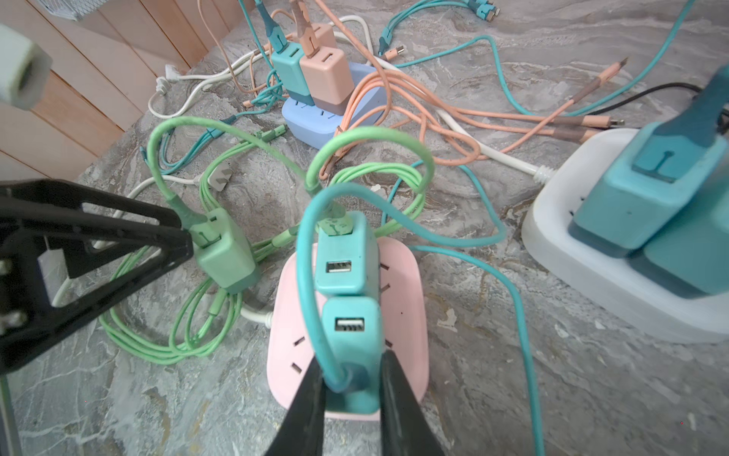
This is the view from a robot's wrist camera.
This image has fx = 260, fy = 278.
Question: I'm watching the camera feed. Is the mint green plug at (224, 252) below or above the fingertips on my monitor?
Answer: Above

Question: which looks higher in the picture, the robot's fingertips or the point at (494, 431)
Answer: The robot's fingertips

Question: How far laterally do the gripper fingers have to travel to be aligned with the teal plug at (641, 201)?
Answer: Right: 11.9 cm

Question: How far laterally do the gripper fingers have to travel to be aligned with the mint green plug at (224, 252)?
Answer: Left: 7.6 cm

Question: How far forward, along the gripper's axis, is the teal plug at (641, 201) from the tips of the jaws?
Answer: Roughly 3.1 cm

